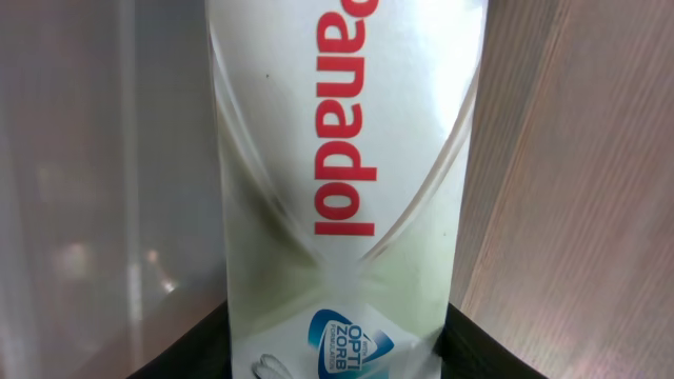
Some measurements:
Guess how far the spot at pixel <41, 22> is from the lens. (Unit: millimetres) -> It's about 162 mm away.
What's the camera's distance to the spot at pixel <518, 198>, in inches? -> Depth: 5.6 in.
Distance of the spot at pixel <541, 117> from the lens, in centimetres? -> Maybe 13.2 cm.
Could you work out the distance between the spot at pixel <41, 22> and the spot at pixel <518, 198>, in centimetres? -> Roughly 23.4 cm.
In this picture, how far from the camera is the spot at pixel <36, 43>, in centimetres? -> Looks like 16.6 cm.
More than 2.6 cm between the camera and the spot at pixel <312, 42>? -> Yes.
